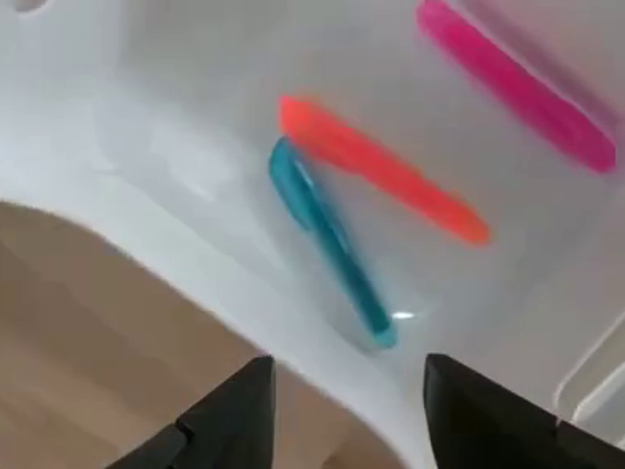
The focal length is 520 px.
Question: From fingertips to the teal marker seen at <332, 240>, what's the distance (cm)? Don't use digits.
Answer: nine centimetres

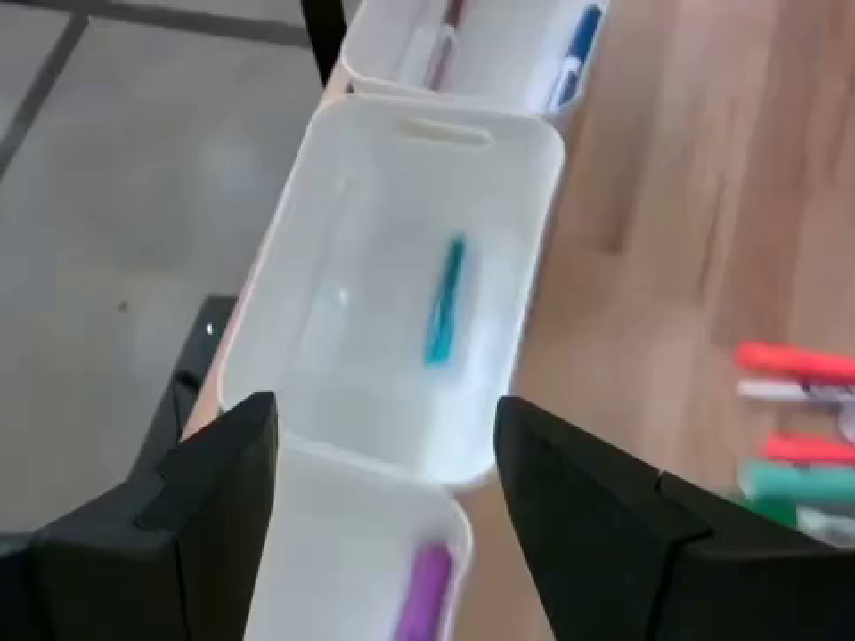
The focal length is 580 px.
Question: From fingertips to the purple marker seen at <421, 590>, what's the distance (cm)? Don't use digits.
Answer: twenty-two centimetres

